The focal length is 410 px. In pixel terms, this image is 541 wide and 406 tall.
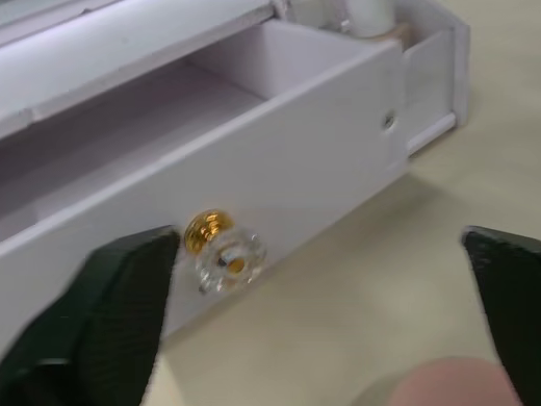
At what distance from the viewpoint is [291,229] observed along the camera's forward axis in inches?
5.12

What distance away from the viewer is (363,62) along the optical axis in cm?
11.8

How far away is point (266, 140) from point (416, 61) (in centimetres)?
15.7

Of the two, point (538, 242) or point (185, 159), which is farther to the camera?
point (185, 159)

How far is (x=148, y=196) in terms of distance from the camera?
0.328 ft

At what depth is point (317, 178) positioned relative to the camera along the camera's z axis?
0.417ft

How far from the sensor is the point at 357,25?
0.742ft

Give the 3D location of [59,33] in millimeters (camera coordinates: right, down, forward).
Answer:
(-117, -94, 231)

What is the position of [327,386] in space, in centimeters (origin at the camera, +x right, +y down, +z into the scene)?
(2.3, 7.3, 16.2)

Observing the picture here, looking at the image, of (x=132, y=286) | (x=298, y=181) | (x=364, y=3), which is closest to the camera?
(x=132, y=286)

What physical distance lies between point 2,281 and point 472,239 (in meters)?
0.106

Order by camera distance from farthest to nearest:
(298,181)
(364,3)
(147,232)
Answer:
(364,3), (298,181), (147,232)

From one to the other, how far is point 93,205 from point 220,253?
0.035m

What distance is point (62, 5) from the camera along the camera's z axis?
251mm

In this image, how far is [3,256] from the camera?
90 mm

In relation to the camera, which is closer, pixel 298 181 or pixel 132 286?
pixel 132 286

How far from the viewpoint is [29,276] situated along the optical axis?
94 mm

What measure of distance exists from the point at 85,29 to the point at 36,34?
4.1 centimetres

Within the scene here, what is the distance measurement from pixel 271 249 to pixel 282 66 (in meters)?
0.094

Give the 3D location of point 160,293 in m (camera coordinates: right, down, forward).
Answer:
(-0.022, 0.018, 0.084)

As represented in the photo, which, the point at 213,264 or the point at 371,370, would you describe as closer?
the point at 213,264

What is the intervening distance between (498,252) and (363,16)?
182 millimetres

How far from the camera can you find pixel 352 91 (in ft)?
0.396
